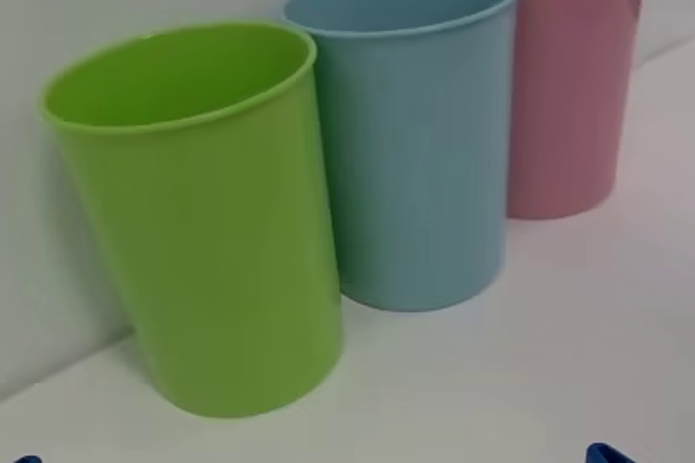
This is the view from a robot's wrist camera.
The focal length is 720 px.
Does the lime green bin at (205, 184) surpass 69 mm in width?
yep
